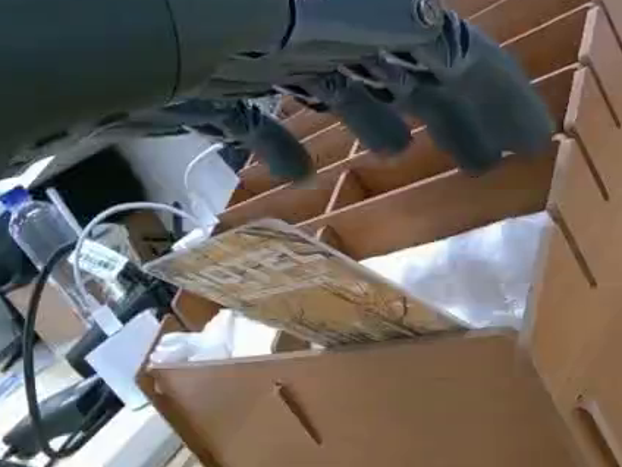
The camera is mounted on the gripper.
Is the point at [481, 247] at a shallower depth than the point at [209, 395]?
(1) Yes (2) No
1

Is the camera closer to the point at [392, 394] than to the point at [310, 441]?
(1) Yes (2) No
1

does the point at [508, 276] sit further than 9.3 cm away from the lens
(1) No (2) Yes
2

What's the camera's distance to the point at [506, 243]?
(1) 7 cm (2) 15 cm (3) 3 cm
2

